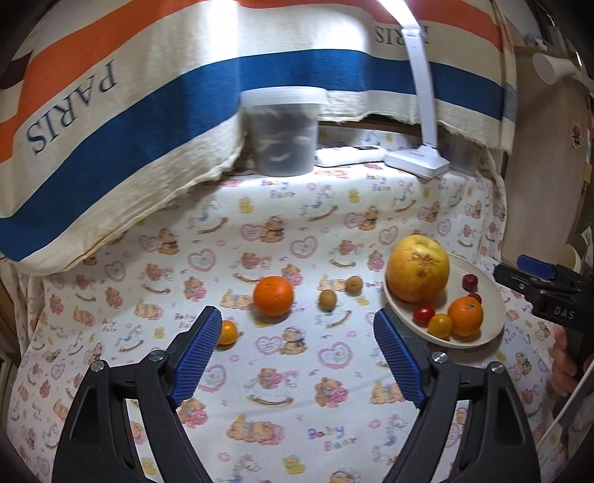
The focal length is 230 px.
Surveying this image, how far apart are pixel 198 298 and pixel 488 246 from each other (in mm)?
595

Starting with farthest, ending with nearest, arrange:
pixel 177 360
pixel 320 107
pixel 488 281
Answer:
pixel 488 281 → pixel 320 107 → pixel 177 360

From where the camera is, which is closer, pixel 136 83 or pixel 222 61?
pixel 136 83

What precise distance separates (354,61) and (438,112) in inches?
6.32

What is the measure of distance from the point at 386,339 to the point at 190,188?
0.676ft

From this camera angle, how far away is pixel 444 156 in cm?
34.8

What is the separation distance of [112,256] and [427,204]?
1.530ft

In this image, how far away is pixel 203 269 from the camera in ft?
0.906

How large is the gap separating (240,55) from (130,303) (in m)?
0.365

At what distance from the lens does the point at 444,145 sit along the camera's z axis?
1.113 ft

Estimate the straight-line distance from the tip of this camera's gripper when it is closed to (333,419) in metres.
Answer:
0.122

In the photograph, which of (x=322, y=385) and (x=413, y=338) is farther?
(x=322, y=385)

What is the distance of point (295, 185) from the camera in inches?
9.96

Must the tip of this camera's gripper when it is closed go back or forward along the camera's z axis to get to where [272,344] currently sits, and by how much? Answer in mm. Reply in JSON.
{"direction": "forward", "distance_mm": 101}

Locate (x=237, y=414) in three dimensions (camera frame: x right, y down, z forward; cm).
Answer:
(-5.2, 14.9, 16.0)

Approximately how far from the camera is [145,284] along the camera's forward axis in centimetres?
25.7

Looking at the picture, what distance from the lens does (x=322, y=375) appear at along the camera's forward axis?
19.8 centimetres

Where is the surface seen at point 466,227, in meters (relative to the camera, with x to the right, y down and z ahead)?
(0.326, -0.040, 0.346)

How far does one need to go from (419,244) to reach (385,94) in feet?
0.913

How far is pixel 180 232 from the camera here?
24.2 centimetres

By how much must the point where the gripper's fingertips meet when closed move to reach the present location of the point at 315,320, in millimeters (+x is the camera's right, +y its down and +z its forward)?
(24, 51, 131)

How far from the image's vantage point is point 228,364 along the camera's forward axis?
0.680 feet

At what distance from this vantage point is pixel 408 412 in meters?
0.151

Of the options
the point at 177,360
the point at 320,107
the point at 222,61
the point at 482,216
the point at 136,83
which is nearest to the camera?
the point at 177,360

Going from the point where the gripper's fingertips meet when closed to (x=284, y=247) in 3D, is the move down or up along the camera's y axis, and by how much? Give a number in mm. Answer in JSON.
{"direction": "up", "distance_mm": 35}

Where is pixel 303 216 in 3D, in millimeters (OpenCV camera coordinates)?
(9, -38, 271)

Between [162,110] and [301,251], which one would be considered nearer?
[162,110]
